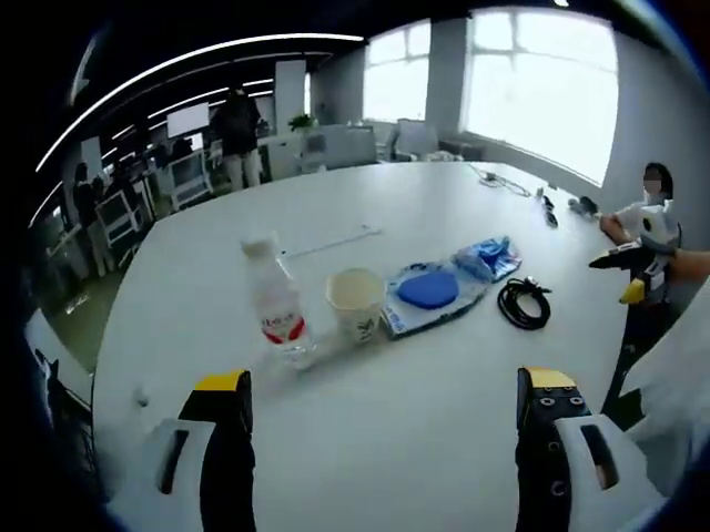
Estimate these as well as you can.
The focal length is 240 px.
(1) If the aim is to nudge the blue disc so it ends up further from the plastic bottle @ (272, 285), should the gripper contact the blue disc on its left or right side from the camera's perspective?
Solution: left
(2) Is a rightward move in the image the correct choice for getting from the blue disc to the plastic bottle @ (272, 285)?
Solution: no
